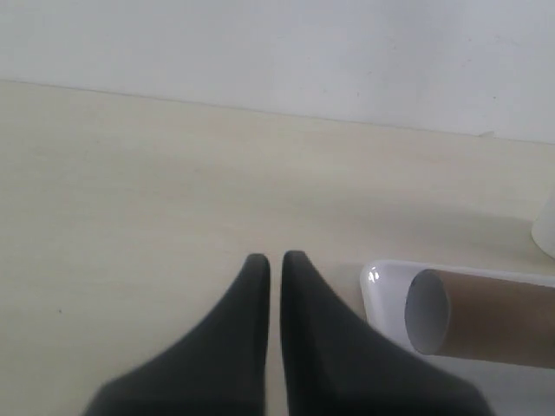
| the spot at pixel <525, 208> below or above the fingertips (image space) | above |
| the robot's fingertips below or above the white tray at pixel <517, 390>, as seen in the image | above |
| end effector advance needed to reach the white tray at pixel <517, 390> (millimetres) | 137 |
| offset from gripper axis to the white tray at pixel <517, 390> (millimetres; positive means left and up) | [-171, -171] |
